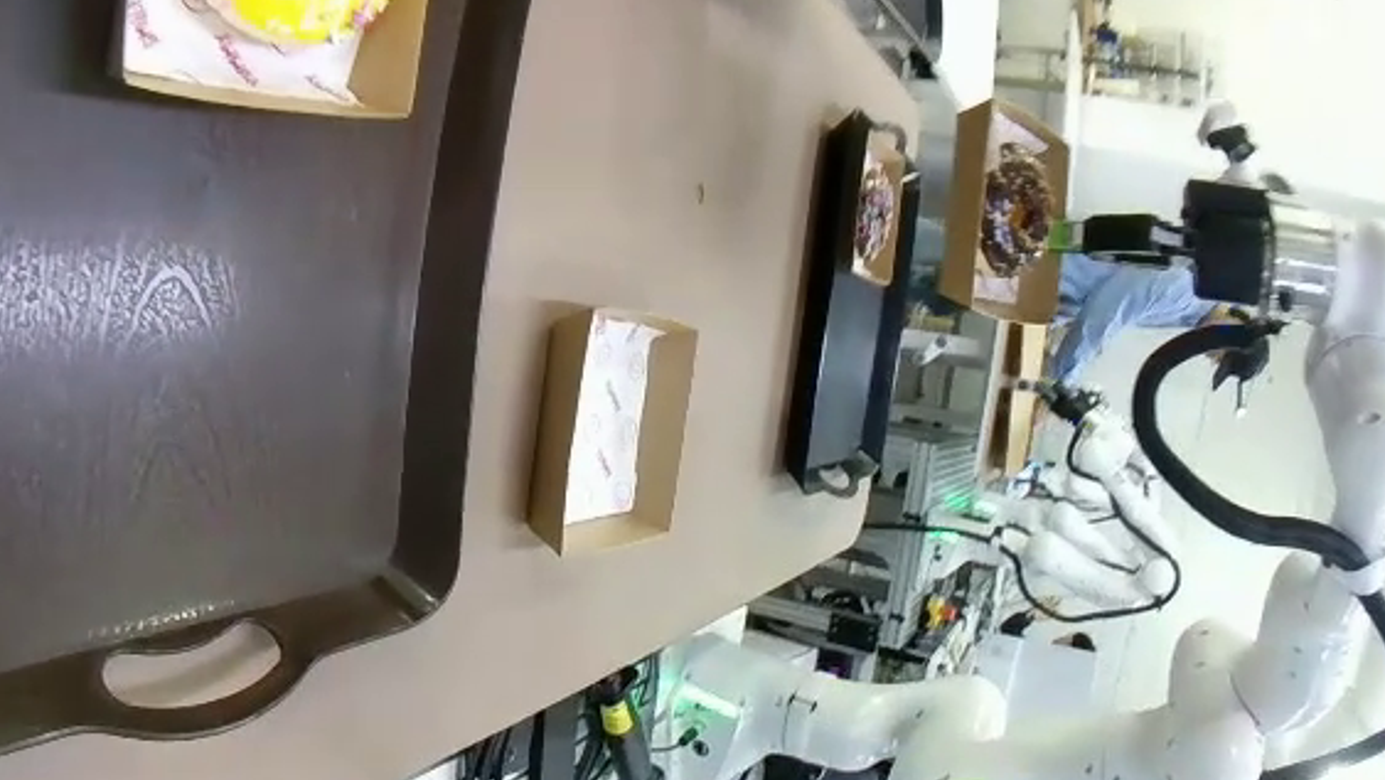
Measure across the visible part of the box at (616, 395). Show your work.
Real size ≈ 15.3 cm
Edge pixels: (597, 549), (627, 310)
Size in pixels = √((627 - 597)² + (549 - 310)²) = 241 px
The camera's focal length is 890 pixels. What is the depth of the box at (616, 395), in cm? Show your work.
Distance = focal length · real size / size in pixels = 890 · 15.3 / 241 = 56.5 cm
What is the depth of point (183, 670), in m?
0.306
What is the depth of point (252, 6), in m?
0.234
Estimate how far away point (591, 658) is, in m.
0.613
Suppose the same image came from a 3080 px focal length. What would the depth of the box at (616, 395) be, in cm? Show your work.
Distance = focal length · real size / size in pixels = 3080 · 15.3 / 241 = 195.5 cm
